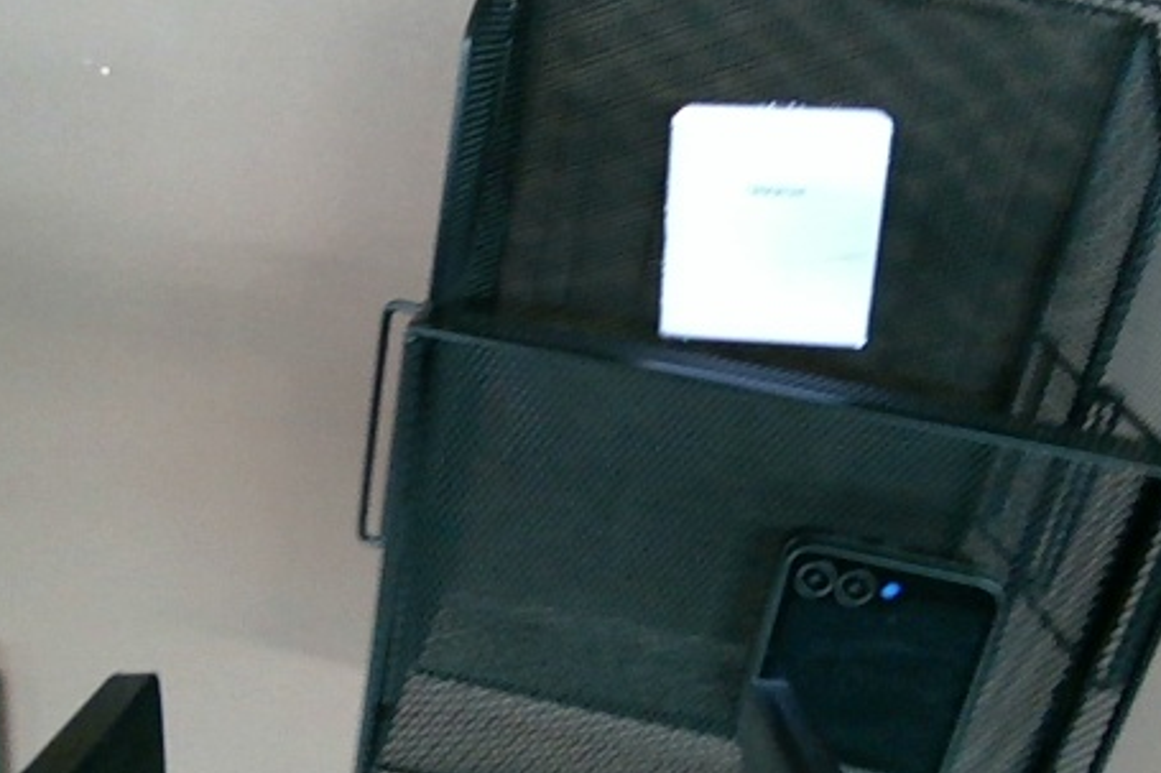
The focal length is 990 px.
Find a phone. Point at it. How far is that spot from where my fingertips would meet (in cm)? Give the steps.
Where the fingertips would meet: at (461, 705), depth ~ 16.4 cm
Phone: at (881, 636), depth ~ 33.0 cm
Ahead = object depth - fingertip depth = 33.0 - 16.4 = 16.6 cm
Right of the fingertips ~ 13.0 cm
Down from the fingertips ~ 3.8 cm
Total distance = sqrt(ahead**2 + right**2 + down**2) = sqrt(16.6**2 + 13.0**2 + 3.8**2) = 21.4 cm
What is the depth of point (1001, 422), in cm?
30.9
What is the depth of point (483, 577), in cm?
49.3
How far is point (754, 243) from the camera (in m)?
0.346
